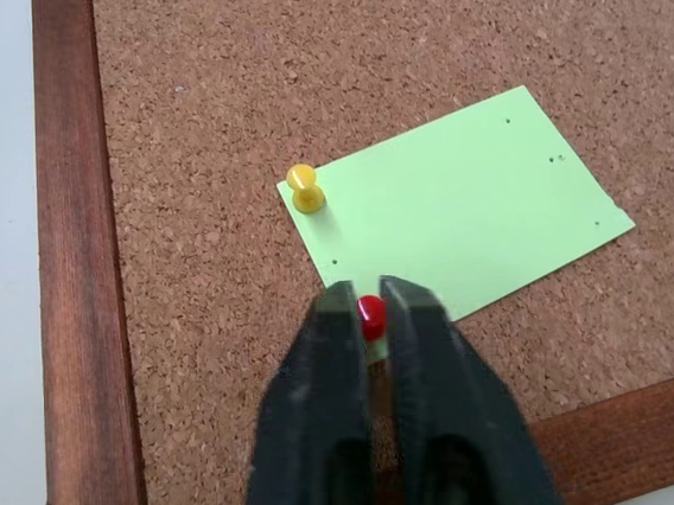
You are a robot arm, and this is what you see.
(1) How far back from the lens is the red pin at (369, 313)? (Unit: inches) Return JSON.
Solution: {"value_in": 3.8}
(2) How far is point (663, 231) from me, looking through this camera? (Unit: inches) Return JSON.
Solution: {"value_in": 4.7}
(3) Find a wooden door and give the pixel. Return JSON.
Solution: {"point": null}
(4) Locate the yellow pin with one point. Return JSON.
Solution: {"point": [301, 184]}
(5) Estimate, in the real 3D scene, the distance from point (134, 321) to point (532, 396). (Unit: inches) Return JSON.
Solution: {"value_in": 3.6}
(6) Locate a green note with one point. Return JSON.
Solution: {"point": [455, 211]}
